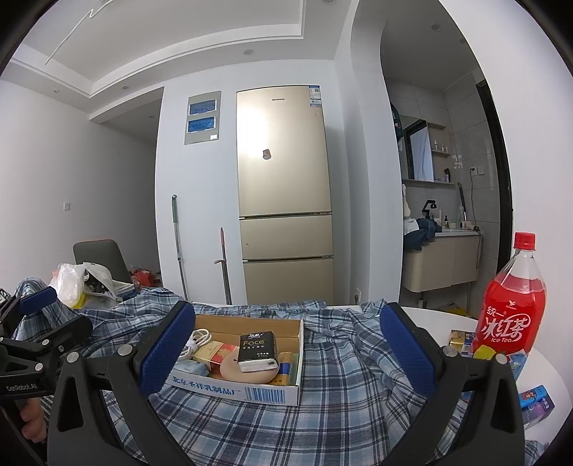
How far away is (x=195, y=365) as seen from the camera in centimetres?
26.1

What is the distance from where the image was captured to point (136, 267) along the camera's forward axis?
2.831 metres

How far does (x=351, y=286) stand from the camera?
1733mm

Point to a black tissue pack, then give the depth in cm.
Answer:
[258, 349], 25.4 cm

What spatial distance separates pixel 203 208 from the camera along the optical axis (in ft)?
5.633

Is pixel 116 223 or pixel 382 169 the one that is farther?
pixel 116 223

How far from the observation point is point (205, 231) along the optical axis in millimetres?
1737

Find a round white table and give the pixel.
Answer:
[537,361]

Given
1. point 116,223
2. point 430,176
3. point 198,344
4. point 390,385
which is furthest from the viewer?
point 116,223

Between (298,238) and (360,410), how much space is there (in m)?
1.051

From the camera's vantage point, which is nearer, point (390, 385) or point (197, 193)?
point (390, 385)

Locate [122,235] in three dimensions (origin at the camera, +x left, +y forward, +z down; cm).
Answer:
(236.7, 255.7, -5.2)

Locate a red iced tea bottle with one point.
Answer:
[510,301]

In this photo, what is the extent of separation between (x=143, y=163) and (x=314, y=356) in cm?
389.9

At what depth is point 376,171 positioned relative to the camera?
1.244 metres

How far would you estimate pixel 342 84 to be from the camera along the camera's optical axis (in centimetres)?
146.9

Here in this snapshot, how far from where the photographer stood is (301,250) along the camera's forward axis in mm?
1231

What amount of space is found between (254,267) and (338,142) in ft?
3.944

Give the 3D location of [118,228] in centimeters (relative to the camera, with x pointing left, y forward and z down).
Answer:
(238.7, 246.6, -14.8)

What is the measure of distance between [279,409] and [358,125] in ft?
5.078
